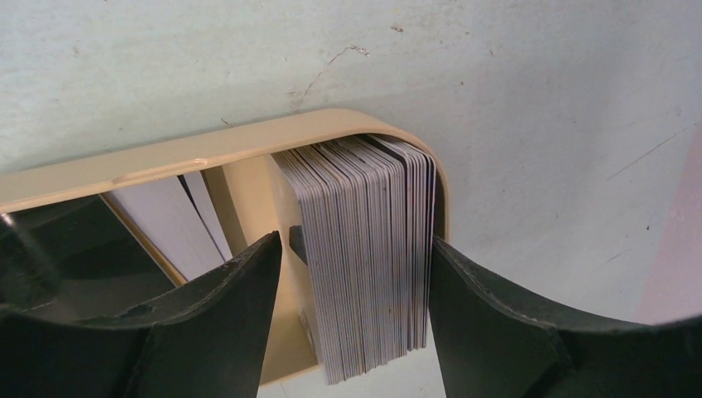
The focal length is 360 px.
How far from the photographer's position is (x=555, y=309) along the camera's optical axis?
73mm

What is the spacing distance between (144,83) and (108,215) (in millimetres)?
49

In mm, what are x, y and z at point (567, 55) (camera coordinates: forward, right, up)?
(183, 111, 74)

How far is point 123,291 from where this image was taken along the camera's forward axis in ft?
0.459

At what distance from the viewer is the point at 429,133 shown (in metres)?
0.175

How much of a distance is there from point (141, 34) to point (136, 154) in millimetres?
41

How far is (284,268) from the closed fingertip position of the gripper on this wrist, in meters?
0.044

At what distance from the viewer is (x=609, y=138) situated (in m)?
0.219

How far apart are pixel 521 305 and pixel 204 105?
12.7cm

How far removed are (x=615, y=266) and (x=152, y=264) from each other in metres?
0.321

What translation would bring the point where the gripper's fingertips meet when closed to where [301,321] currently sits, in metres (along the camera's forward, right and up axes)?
(0.023, -0.024, -0.042)

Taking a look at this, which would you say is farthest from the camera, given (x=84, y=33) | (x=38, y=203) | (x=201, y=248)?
(x=201, y=248)

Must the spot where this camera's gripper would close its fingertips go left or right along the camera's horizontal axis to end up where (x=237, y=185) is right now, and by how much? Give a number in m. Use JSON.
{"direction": "left", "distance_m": 0.048}

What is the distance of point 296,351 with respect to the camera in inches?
6.23

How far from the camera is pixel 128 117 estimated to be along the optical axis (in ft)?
0.428

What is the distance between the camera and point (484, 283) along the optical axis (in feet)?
0.297

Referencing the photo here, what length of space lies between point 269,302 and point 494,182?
0.464 feet

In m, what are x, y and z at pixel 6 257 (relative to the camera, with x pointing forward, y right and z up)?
(0.120, -0.118, -0.020)

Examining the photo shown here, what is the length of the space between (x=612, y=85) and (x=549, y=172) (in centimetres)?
5.9

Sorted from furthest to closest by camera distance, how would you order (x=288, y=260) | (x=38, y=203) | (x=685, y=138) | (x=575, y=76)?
1. (x=685, y=138)
2. (x=575, y=76)
3. (x=288, y=260)
4. (x=38, y=203)

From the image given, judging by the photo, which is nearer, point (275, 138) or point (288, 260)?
point (275, 138)

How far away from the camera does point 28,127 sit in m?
0.122

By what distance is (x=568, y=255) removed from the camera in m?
0.254

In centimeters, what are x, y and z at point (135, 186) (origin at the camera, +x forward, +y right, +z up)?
(12.7, -7.8, 0.4)

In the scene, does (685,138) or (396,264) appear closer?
(396,264)

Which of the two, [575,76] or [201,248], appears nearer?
[201,248]

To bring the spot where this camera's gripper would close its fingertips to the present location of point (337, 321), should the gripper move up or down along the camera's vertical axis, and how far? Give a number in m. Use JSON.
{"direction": "down", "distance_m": 0.026}
